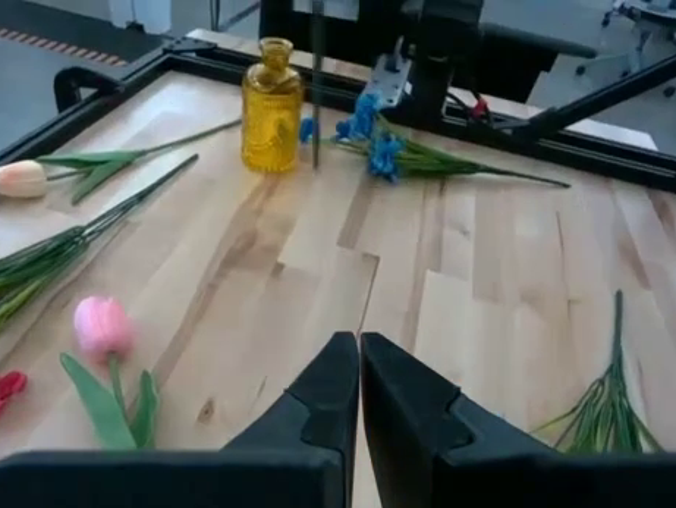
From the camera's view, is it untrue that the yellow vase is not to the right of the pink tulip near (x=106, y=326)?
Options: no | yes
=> yes
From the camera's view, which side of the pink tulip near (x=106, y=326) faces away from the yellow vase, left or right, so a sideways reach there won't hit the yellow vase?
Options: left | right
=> left
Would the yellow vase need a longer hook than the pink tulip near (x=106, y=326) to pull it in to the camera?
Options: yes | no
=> yes
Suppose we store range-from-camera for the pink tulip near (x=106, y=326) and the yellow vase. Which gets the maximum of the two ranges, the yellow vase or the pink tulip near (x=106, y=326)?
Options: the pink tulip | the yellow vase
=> the yellow vase
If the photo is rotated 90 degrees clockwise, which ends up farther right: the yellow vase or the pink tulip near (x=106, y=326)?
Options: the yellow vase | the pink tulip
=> the yellow vase
